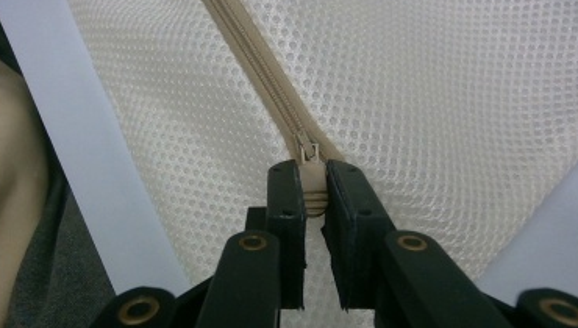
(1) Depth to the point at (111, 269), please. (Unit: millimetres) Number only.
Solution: 131
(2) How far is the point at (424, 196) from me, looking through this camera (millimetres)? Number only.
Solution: 109
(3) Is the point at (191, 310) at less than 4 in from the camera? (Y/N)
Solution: Y.
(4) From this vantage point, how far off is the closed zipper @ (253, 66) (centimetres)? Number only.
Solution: 11
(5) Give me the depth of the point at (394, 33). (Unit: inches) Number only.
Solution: 6
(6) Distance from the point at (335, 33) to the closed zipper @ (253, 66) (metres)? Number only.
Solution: 0.04
